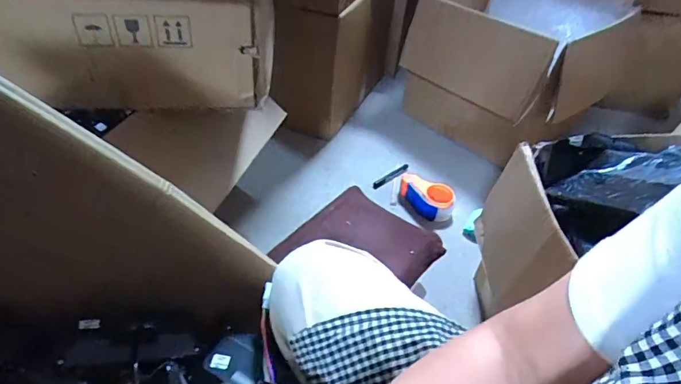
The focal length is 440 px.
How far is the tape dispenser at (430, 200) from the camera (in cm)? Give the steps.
Edges: (399, 190), (454, 207)
True span ≈ 16.5 cm
Span in pixels = √((454 − 399)² + (207 − 190)²) = 58 px
Distance = focal length × true span ÷ span in pixels = 440 × 16.5 ÷ 58 = 125.2 cm
